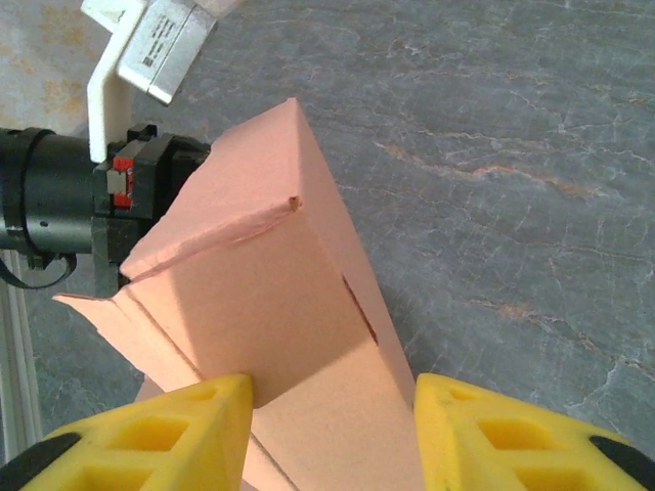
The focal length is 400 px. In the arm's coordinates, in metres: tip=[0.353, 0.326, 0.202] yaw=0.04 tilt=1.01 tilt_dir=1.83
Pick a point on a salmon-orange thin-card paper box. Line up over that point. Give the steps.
Salmon-orange thin-card paper box: at (253, 278)
Going straight down, the gripper lands at: (333, 392)
Offset right in the picture ≈ -0.006 m
Offset up in the picture ≈ 0.017 m
Picture right, in the arm's axes = (cos(yaw), sin(yaw)) = (cos(0.04), sin(0.04)) = (0.999, 0.040)
Picture up, in the arm's axes = (-sin(yaw), cos(yaw)) = (-0.040, 0.999)
Move = offset right * picture right + offset up * picture up = -0.006 * (0.999, 0.040) + 0.017 * (-0.040, 0.999) = (-0.007, 0.017) m
Target = tip + move = (0.353, 0.326) + (-0.007, 0.017) = (0.346, 0.343) m
Distance to move = sqrt((-0.007)^2 + 0.017^2) = 0.018 m
Lined up before moving (within 0.02 m)? 0.018 < 0.02, so yes
